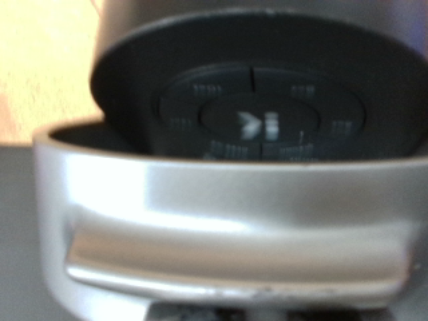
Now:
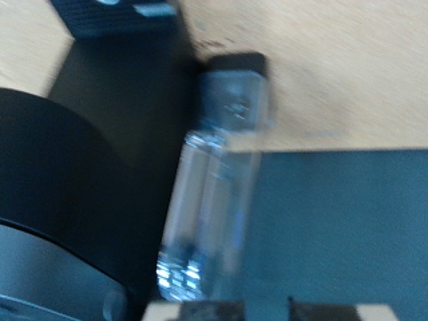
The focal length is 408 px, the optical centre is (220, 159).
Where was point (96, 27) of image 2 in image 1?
out of view
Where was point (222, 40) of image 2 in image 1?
out of view
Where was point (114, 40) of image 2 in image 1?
out of view
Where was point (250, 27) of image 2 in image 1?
out of view
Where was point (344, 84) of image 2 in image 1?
out of view
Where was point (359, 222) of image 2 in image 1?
out of view
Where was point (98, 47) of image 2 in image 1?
out of view
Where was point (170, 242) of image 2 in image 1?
out of view
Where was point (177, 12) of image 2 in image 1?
out of view
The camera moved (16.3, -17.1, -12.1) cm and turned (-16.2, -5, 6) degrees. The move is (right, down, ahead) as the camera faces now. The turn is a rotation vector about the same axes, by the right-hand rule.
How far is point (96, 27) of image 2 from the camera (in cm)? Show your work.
In image 1: out of view, so can't triangulate
Depth by eye: about 41.4 cm
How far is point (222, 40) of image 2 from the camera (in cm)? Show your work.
In image 1: out of view, so can't triangulate
Depth by eye: about 44.8 cm
